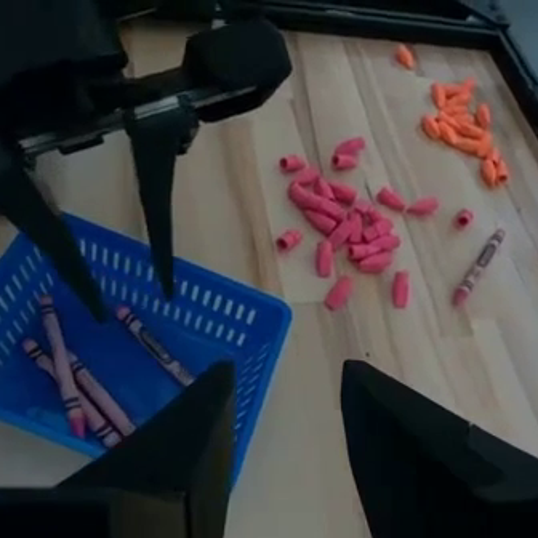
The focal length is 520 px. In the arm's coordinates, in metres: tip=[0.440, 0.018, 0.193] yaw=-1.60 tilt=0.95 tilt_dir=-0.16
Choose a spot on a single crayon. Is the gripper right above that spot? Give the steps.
Single crayon: at (477, 263)
Going straight down, the gripper lands at: (194, 529)
Gap right in the picture ~ 0.210 m
Gap up in the picture ~ 0.196 m
Picture right, in the arm's axes = (cos(yaw), sin(yaw)) = (cos(-1.60), sin(-1.60)) = (-0.029, -1.000)
Picture up, in the arm's axes = (-sin(yaw), cos(yaw)) = (1.000, -0.029)
Move = gap right * picture right + gap up * picture up = 0.210 * (-0.029, -1.000) + 0.196 * (1.000, -0.029) = (0.190, -0.216) m
New position = tip + move = (0.440, 0.018) + (0.190, -0.216) = (0.630, -0.198) m
Distance to move = sqrt(0.190**2 + (-0.216)**2) = 0.288 m
Lined up (within 0.02 m)? 0.288 >= 0.02, so no
